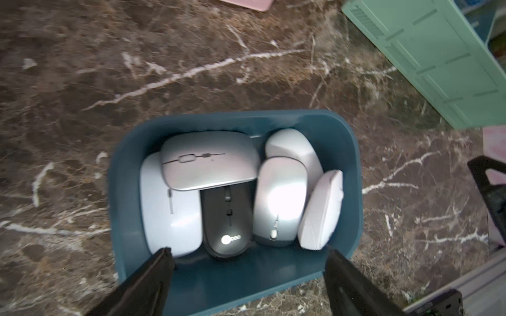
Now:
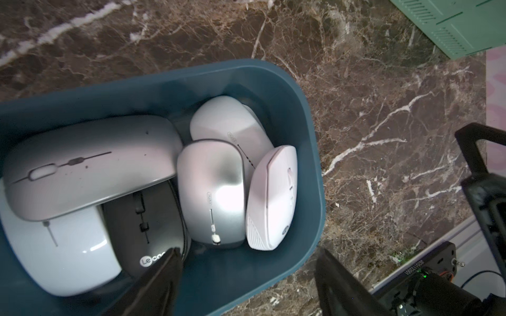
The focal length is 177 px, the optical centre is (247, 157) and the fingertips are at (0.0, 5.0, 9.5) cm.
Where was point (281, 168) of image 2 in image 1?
[337, 185]
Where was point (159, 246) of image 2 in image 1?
[236, 229]
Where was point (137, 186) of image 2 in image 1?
[237, 180]
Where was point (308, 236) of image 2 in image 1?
[344, 245]
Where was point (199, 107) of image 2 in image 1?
[273, 134]
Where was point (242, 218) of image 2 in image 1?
[298, 220]
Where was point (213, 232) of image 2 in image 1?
[274, 227]
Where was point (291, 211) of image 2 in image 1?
[336, 220]
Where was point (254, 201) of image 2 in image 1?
[315, 205]
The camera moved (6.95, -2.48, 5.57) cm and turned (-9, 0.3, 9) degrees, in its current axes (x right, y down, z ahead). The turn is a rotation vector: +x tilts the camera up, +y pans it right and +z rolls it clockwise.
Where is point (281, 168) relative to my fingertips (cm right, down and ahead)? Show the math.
Match in image 1: (337, 185)
Lens distortion: small
With the camera's turn undone = (337, 185) rotated by (9, -0.3, -9) degrees = (336, 143)
Parallax in x = 336 - 281 = 55 px
Pixels from centre = 336 - 247 = 89 px
Depth = (focal length · move right - pixels from centre · move ahead) / parallax = (177 · 6.95 - 89 · 5.57) / 55 = (1230.15 - 495.73) / 55 = 734.42 / 55 = 13.4 cm
Right of the camera = (x - centre x) · depth / focal length = (281 - 247) · 13.4 / 177 = 2.6 cm
Down from the camera = (y - centre y) · depth / focal length = (168 - 157) · 13.4 / 177 = 0.8 cm
Offset = (right, down, depth) - fingertips = (2.6, 0.8, 13.4) - (0.0, 5.0, 9.5) = (2.6, -4.2, 3.9) cm
Between the fingers? no
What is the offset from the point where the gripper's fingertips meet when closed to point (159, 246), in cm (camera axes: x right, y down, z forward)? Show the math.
Match in image 1: (236, 229)
Lens distortion: small
With the camera's turn undone = (236, 229) rotated by (9, -0.3, -9) degrees = (244, 199)
Parallax in x = 244 - 159 = 85 px
Pixels from centre = 244 - 247 = -3 px
Depth = (focal length · move right - pixels from centre · move ahead) / parallax = (177 · 6.95 - (-3) · 5.57) / 85 = (1230.15 - (-16.71)) / 85 = 1246.86 / 85 = 14.7 cm
Right of the camera ≈ -7.3 cm
Down from the camera ≈ 6.9 cm
Offset = (right, down, depth) - fingertips = (-7.3, 6.9, 14.7) - (0.0, 5.0, 9.5) = (-7.3, 1.9, 5.2) cm
Between the fingers? no
